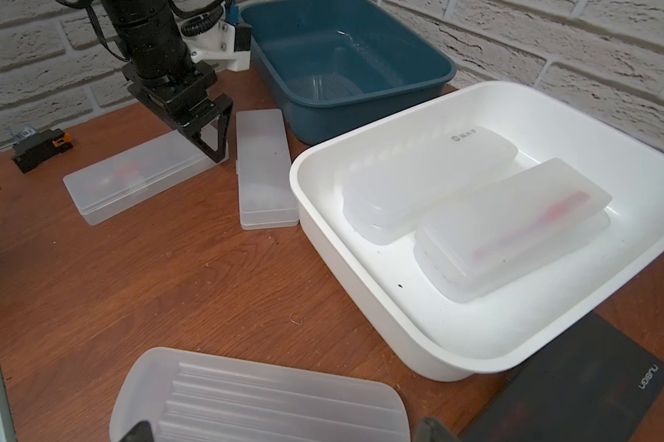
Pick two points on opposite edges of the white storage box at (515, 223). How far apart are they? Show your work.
Actual span ≈ 26.8 cm
Endpoints: (423, 103), (585, 315)
Span in pixels = √((585 - 423)² + (315 - 103)²) = 267 px
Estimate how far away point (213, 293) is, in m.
0.321
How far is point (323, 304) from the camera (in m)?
0.314
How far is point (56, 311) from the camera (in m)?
0.312
